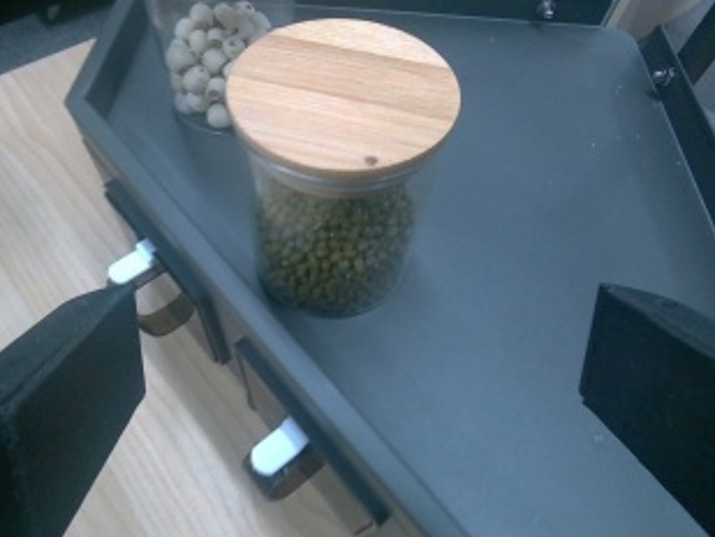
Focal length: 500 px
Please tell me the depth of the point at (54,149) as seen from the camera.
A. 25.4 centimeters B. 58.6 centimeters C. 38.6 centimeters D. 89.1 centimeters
C.
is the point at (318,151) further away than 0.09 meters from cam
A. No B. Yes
B.
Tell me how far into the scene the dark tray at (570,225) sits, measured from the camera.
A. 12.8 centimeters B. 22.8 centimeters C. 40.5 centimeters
B.
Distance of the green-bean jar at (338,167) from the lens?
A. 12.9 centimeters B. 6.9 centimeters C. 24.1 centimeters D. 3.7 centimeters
A.
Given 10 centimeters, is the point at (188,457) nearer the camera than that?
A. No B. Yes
A.
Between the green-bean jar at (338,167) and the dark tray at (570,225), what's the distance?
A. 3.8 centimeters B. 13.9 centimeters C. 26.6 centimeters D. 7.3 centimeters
B.
